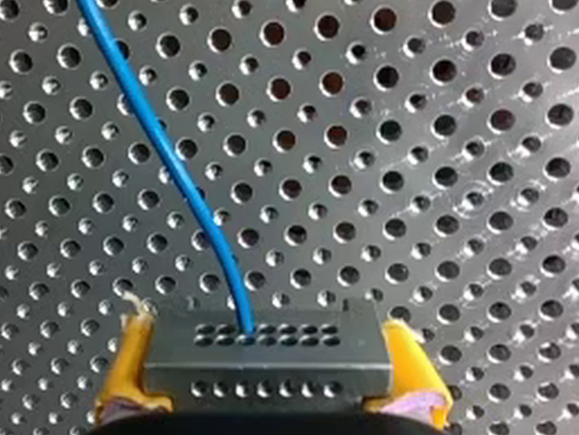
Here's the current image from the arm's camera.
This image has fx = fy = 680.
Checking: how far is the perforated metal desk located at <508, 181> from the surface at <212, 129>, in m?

0.116

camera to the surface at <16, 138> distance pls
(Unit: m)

0.279

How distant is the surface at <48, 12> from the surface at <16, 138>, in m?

0.055

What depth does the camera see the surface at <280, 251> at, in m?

0.286

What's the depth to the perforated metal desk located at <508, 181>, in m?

0.265

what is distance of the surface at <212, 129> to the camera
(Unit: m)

0.269

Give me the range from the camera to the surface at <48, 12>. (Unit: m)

0.257

